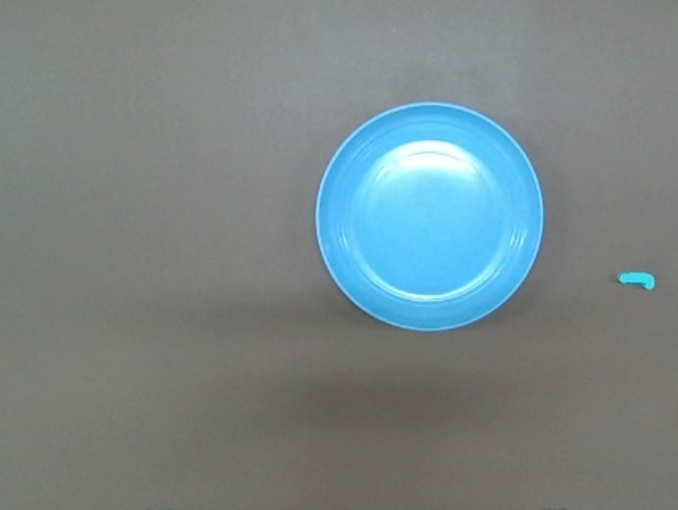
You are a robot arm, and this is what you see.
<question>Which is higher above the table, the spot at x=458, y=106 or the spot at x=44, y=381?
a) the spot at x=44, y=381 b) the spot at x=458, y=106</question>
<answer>b</answer>
